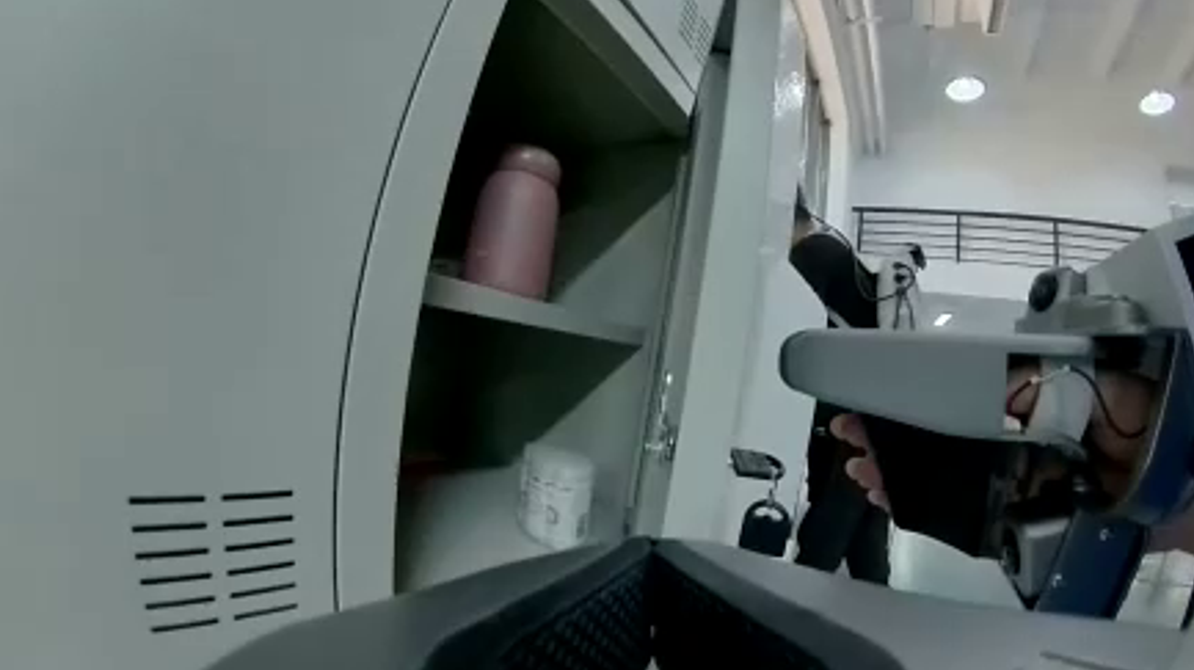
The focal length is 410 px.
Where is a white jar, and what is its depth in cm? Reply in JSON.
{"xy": [555, 492], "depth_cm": 34.8}
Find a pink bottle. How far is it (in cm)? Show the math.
Position in the image: (508, 221)
Edge pixels: (475, 208), (555, 228)
Span in pixels = √((555 − 475)² + (228 − 208)²) = 82 px
True span ≈ 7.2 cm
Depth = focal length × true span ÷ span in pixels = 410 × 7.2 ÷ 82 = 36.0 cm
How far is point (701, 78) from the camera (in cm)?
40.9
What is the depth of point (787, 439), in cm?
66.8
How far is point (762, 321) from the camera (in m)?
0.462
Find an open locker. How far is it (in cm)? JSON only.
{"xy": [555, 362], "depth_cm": 49.2}
